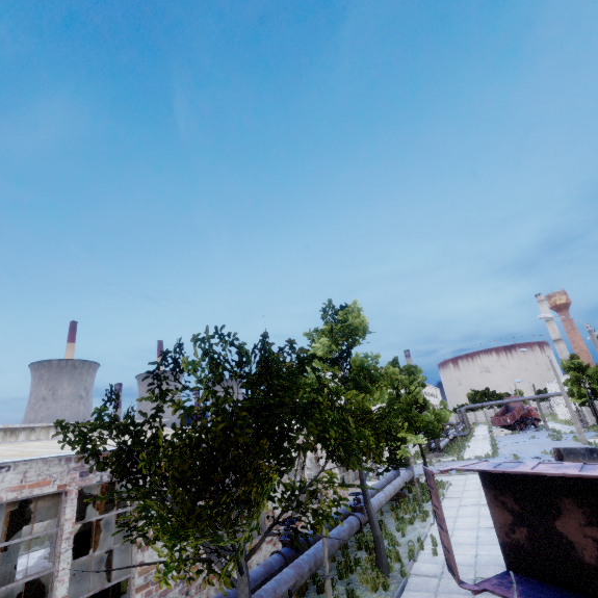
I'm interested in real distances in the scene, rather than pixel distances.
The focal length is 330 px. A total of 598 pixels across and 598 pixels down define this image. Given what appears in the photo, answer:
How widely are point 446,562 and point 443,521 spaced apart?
183 cm

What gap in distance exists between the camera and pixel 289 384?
716 cm

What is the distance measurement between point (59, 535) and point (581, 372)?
59716 millimetres

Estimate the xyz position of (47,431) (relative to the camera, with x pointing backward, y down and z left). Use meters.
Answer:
(-26.97, 10.87, 20.43)

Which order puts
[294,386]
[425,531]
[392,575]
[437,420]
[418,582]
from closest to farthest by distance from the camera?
[294,386] → [418,582] → [392,575] → [425,531] → [437,420]

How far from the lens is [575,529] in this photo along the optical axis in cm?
849

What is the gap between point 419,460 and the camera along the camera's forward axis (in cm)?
3876

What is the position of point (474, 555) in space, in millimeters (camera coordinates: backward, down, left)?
(-11708, 9118, -6203)

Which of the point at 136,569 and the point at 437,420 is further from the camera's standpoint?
the point at 437,420

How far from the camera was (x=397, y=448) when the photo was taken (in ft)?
39.8

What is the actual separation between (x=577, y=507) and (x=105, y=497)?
36.3ft

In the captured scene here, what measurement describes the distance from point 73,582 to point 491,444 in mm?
43694

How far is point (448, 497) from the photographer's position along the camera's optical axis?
20.0m

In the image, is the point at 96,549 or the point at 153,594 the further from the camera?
the point at 96,549

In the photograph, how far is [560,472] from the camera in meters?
7.71

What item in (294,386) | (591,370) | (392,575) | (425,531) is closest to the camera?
(294,386)

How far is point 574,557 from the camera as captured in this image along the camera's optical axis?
8.49 metres

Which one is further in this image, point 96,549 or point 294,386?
point 96,549

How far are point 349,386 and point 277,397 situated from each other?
7079 mm

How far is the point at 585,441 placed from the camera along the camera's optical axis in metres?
33.0

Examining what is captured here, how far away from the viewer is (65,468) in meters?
8.00

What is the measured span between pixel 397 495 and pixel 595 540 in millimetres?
14649

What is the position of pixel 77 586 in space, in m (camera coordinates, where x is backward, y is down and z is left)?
(-13.88, 12.09, 9.27)
